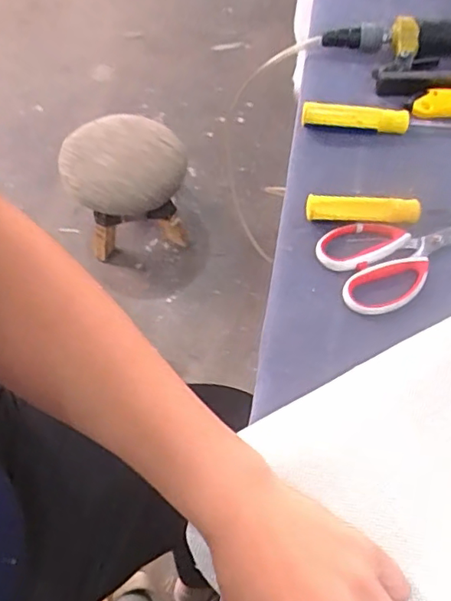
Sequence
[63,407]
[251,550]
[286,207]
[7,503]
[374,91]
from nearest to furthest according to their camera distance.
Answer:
[251,550] → [63,407] → [7,503] → [286,207] → [374,91]

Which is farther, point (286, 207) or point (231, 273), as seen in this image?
point (231, 273)

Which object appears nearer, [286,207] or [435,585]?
[435,585]

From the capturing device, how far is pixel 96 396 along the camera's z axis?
35.8cm

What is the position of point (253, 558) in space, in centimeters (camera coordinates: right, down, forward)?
(1.6, 15.0, 31.5)

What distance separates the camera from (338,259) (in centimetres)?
54.4

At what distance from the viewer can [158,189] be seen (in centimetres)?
142.9

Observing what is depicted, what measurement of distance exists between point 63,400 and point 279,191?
1.280 m

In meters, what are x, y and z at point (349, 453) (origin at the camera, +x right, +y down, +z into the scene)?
(0.089, 0.110, 0.392)

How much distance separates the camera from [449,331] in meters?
0.442

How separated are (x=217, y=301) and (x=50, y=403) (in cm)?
114.8

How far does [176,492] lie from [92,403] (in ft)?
0.256

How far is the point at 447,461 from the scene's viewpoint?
1.236 feet

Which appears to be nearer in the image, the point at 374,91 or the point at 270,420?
the point at 270,420

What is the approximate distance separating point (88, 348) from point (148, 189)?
1124 millimetres

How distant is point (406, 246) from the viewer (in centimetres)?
56.0

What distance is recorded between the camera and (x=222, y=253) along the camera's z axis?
1.571 metres

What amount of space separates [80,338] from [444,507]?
266mm

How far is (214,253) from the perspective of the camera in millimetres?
1575

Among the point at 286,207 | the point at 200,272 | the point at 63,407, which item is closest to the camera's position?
the point at 63,407

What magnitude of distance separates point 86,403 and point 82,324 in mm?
52

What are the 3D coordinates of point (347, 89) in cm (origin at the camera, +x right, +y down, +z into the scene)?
(16.8, -28.8, 78.1)

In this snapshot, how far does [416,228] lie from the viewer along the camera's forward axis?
577mm
